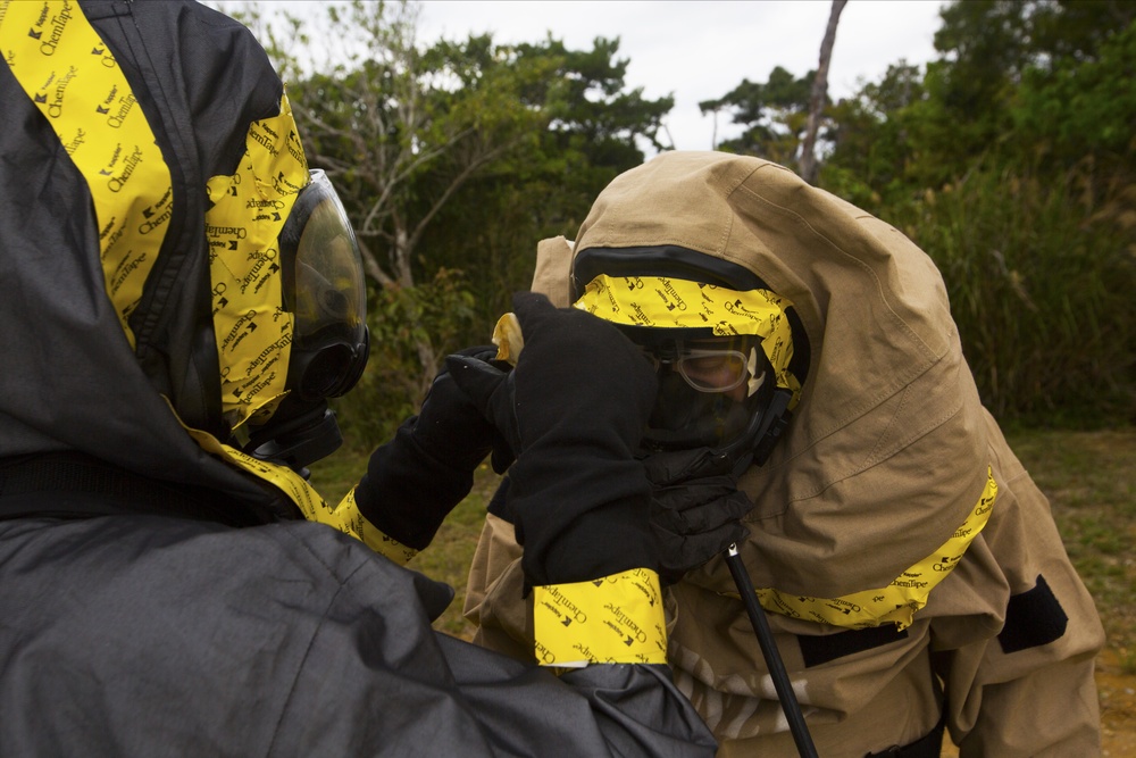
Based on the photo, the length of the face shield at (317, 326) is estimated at 9.8 inches.
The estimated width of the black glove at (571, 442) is 3.8 inches.
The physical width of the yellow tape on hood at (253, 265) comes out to 2.1 inches.
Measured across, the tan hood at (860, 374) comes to 15.6 inches.
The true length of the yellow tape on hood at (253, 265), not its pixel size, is 10.3 inches.
